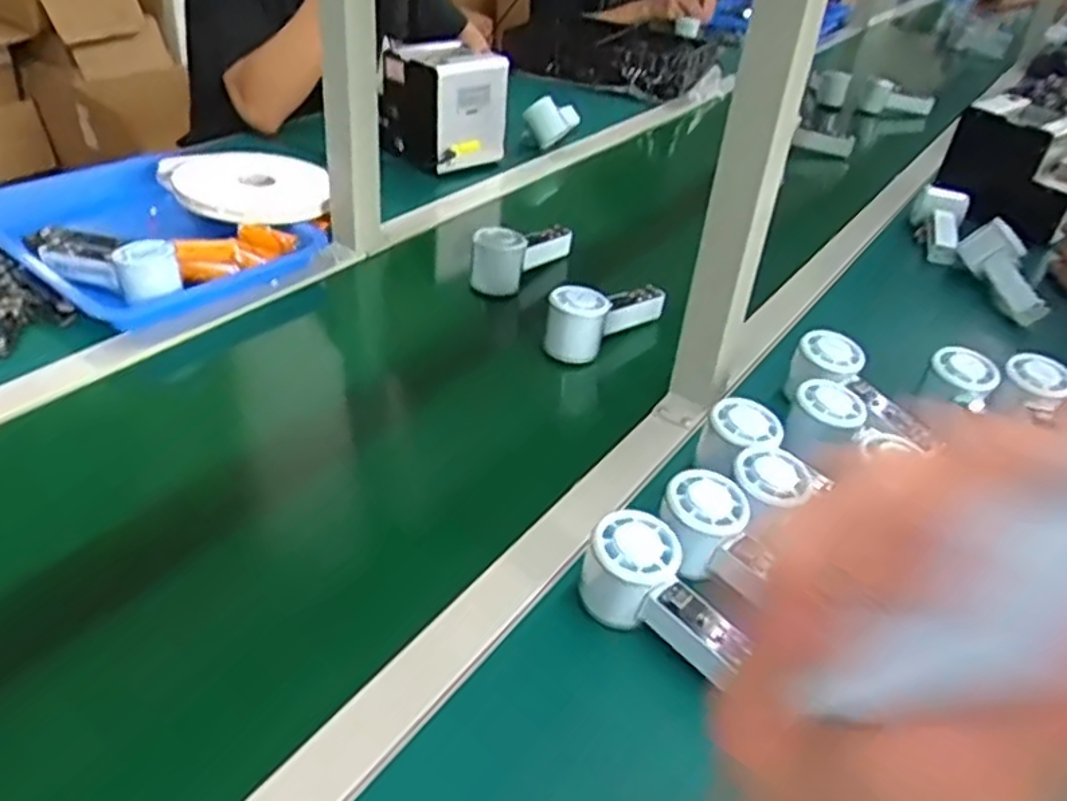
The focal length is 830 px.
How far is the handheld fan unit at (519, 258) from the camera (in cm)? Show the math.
Edge pixels: (471, 251), (570, 251)
True size ≈ 11.2 cm
Apparent size = 570 − 471 = 99 px
Distance = focal length × true size / apparent size = 830 × 11.2 / 99 = 93.9 cm
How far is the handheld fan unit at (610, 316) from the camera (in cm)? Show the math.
Edge pixels: (547, 314), (661, 316)
True size ≈ 11.8 cm
Apparent size = √((661 − 547)² + (316 − 314)²) = 114 px
Distance = focal length × true size / apparent size = 830 × 11.8 / 114 = 85.9 cm
